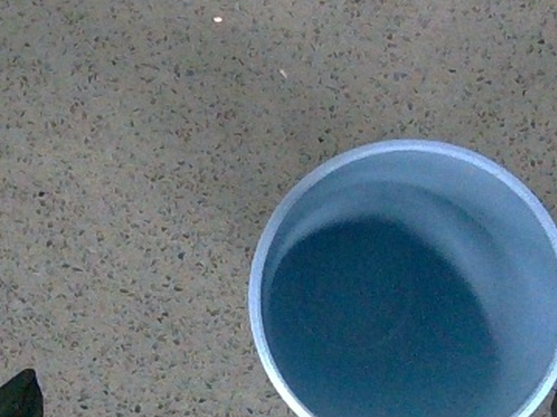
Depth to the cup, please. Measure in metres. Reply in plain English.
0.245 m from the camera.
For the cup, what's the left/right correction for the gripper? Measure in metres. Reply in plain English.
Estimate: 0.063 m to the right.
